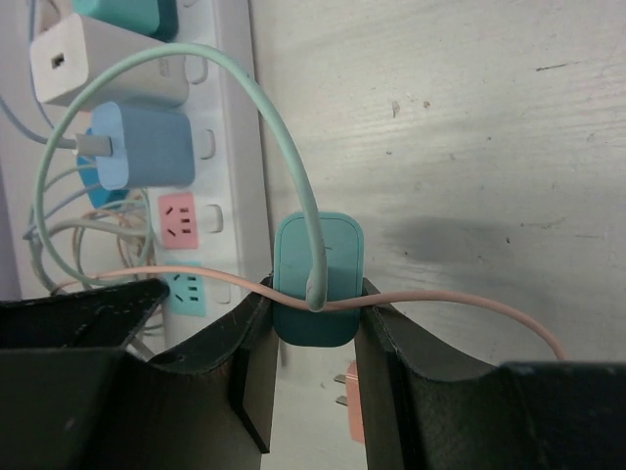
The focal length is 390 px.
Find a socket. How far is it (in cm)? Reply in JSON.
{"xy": [177, 208], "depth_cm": 22.1}
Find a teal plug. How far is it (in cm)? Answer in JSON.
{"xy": [298, 327], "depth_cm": 12.7}
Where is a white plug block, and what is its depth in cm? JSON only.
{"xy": [70, 54], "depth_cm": 16.7}
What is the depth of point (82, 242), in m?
0.412
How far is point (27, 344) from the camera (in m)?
0.199
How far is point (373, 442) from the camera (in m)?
0.104
